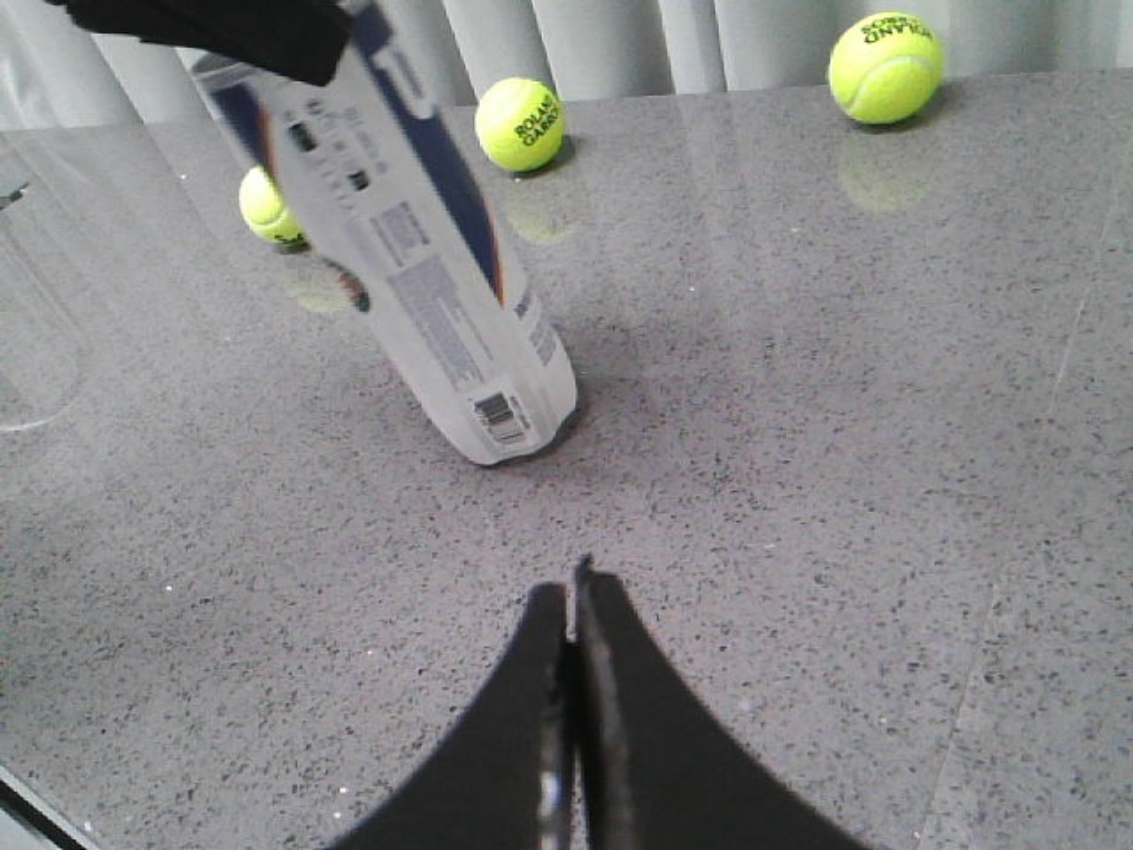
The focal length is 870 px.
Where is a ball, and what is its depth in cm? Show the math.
Pixel: (521, 110)
Edges: (475, 124), (563, 124)
Apparent size = 563 - 475 = 88 px
Physical size ≈ 6.7 cm
Distance from the camera = focal length * physical size / apparent size = 870 * 6.7 / 88 = 66.2 cm
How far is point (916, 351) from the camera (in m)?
0.405
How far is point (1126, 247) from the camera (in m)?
0.419
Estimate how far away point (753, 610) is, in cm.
32.3
